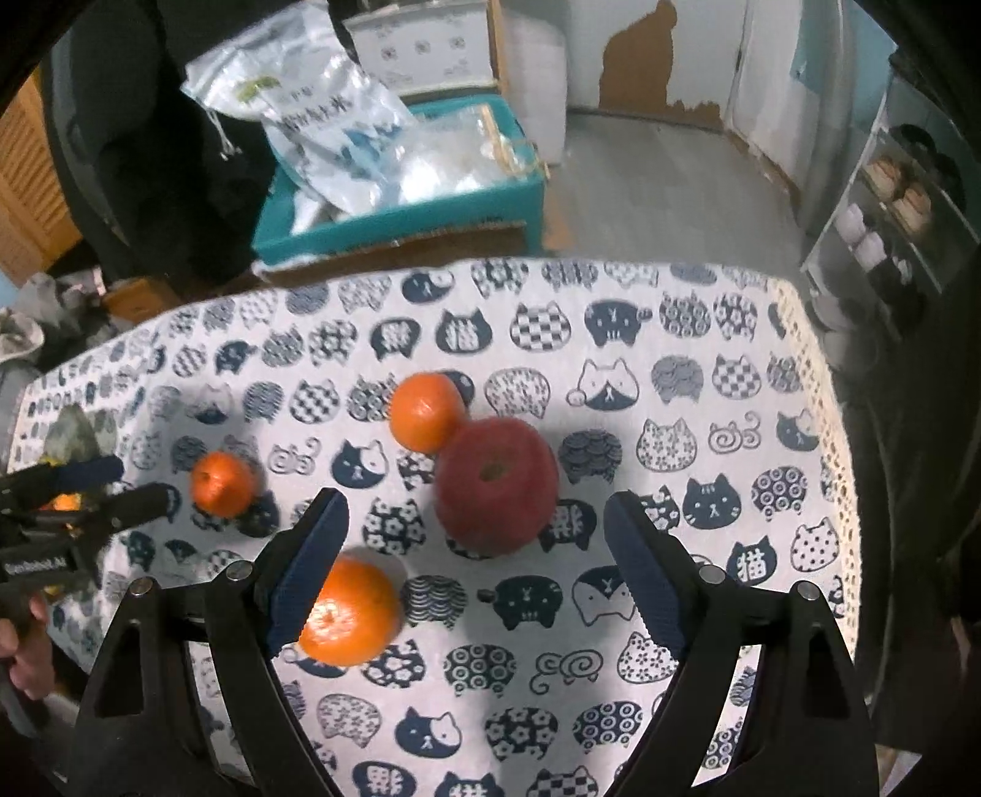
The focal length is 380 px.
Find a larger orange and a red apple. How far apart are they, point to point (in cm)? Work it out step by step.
Larger orange: at (350, 610), depth: about 15.9 cm
Red apple: at (497, 485), depth: about 17.5 cm
Difference across the image: about 9.7 cm
Depth difference = 17.5 - 15.9 = 1.6 cm
Distance = sqrt(difference across the image^2 + depth difference^2) = sqrt(9.7^2 + 1.6^2) = 9.8 cm
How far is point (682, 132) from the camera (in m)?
1.058
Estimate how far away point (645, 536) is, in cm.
8.5
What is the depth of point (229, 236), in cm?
56.2
